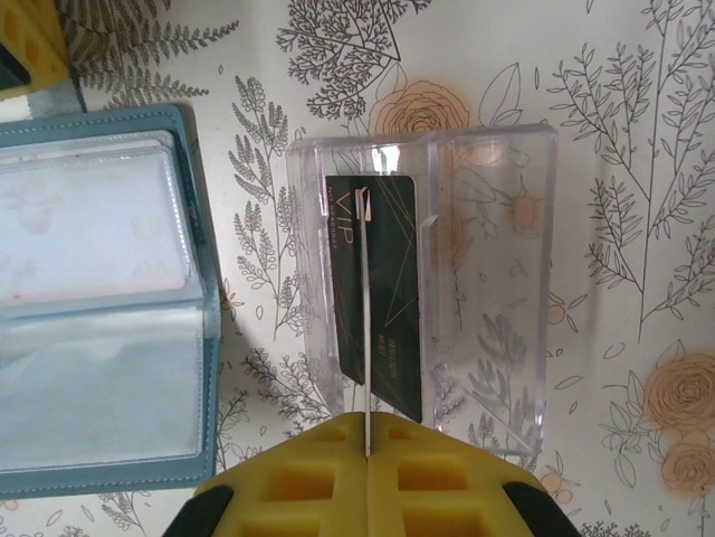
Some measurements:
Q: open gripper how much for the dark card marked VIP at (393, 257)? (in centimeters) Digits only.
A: 3.0
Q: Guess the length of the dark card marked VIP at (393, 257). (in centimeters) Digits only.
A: 8.4
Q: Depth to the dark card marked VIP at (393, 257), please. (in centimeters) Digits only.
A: 14.6
